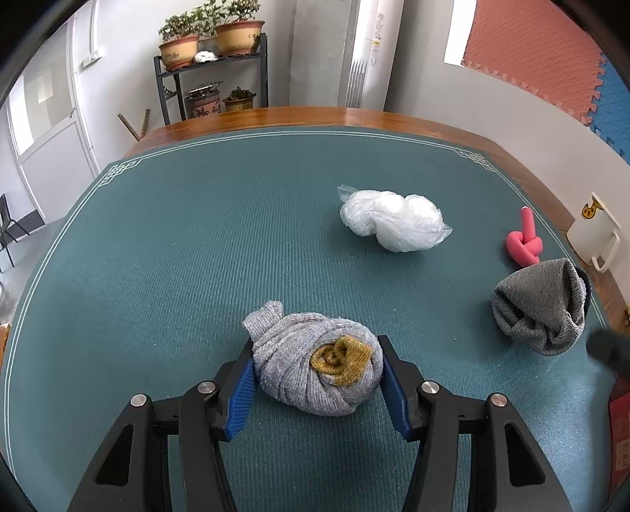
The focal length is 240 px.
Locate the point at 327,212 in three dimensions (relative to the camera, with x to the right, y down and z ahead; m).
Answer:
(0.008, -0.055, 0.201)

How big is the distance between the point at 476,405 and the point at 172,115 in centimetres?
180.5

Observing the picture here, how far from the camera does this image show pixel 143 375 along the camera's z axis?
10.7cm

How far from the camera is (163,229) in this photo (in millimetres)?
183

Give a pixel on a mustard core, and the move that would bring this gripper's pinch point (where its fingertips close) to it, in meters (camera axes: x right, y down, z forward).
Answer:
(315, 364), offset (-0.001, -0.001, -0.043)

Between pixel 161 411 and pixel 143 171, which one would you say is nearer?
pixel 161 411

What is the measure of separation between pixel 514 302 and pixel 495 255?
3.35 inches

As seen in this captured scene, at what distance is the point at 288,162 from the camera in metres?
0.258

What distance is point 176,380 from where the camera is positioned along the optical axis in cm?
11.0

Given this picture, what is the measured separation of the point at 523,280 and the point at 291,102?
1420 mm

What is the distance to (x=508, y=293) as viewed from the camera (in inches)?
4.83

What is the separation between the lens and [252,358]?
0.095m

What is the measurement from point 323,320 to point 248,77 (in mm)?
1605

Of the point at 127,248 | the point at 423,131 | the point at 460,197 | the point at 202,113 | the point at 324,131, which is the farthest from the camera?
the point at 202,113

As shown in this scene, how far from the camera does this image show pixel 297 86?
1.004 m

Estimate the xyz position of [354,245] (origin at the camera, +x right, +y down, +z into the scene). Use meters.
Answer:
(0.027, -0.023, 0.178)

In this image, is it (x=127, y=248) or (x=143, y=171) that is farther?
(x=143, y=171)

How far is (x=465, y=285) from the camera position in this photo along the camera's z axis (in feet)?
0.527
